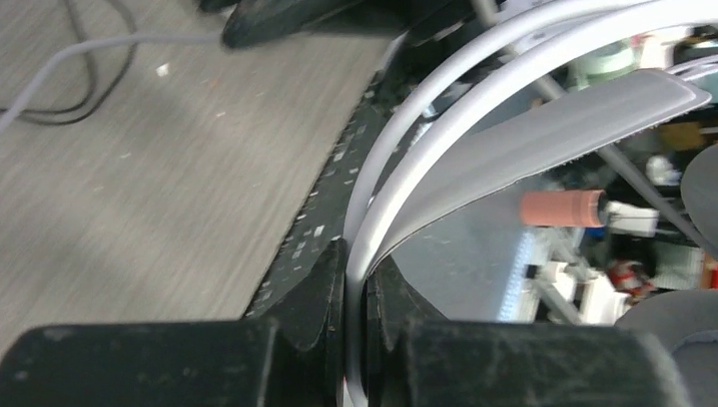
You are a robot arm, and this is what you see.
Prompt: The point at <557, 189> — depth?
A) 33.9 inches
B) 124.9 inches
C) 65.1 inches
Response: A) 33.9 inches

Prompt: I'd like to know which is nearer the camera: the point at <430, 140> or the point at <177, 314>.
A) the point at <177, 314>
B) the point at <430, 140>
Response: B) the point at <430, 140>

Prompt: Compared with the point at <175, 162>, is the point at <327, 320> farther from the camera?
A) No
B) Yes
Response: A) No

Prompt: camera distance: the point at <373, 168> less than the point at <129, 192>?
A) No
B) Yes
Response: B) Yes

